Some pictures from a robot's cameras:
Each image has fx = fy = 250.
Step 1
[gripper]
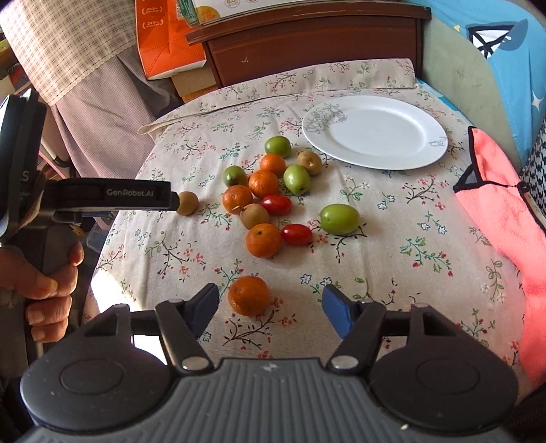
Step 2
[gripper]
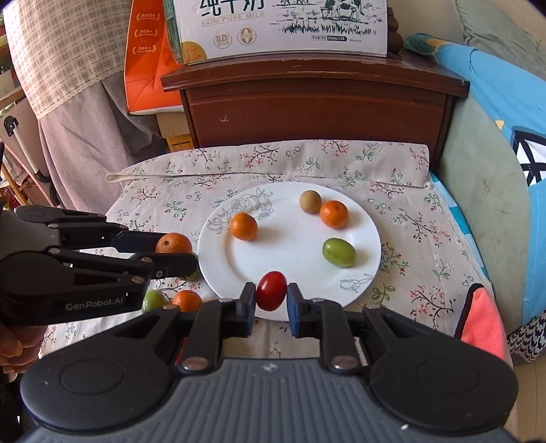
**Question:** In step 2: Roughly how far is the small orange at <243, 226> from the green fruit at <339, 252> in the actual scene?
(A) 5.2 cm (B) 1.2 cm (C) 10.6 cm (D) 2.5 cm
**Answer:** (C) 10.6 cm

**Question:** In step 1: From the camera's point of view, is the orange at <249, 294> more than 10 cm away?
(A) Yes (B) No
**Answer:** (A) Yes

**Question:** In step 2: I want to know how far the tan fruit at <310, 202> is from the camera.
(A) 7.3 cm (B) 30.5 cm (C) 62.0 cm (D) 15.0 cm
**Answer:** (B) 30.5 cm

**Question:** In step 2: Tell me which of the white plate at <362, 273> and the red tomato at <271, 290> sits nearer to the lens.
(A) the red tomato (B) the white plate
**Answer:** (A) the red tomato

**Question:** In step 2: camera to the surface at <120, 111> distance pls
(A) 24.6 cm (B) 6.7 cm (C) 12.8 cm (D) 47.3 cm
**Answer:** (D) 47.3 cm

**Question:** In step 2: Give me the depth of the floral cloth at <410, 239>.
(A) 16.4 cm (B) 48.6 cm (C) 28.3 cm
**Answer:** (C) 28.3 cm

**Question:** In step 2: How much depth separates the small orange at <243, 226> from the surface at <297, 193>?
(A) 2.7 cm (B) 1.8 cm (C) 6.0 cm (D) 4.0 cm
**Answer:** (C) 6.0 cm

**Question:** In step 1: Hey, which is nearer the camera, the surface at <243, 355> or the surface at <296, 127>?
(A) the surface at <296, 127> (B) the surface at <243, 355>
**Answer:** (B) the surface at <243, 355>

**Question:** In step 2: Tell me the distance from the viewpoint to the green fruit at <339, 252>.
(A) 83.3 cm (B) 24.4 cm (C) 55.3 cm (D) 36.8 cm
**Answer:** (B) 24.4 cm

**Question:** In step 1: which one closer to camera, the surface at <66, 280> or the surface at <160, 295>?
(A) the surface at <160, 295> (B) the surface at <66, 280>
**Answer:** (B) the surface at <66, 280>

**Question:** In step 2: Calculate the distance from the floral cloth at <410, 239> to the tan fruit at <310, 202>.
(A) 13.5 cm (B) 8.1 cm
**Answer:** (A) 13.5 cm

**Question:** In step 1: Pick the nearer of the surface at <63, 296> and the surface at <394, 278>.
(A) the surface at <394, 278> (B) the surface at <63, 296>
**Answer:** (B) the surface at <63, 296>

